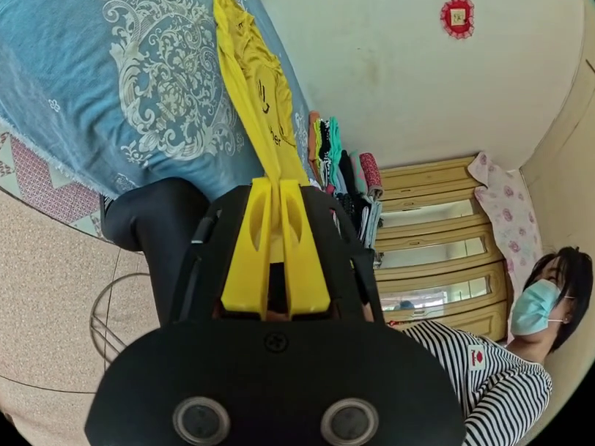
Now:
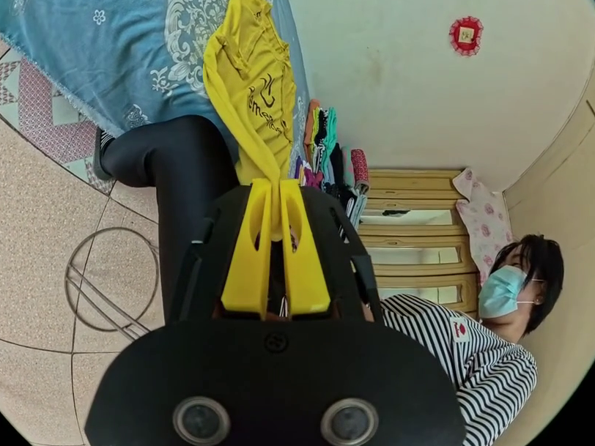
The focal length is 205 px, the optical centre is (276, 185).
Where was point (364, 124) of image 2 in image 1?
[368, 126]
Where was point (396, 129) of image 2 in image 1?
[402, 126]
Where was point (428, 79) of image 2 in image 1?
[426, 70]
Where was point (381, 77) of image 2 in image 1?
[378, 77]
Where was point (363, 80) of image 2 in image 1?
[360, 82]
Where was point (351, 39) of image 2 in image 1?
[340, 44]
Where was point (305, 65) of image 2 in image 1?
[298, 78]
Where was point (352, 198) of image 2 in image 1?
[367, 206]
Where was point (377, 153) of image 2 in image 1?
[386, 153]
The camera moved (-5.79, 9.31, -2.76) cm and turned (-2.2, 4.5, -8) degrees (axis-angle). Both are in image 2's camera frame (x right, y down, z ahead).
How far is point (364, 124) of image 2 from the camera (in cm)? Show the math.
Match in image 1: (368, 126)
Lens distortion: too large to triangulate
Depth by eye ≈ 187.9 cm
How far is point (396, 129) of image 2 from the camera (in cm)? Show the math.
Match in image 1: (402, 126)
Lens distortion: too large to triangulate
Depth by eye ≈ 183.1 cm
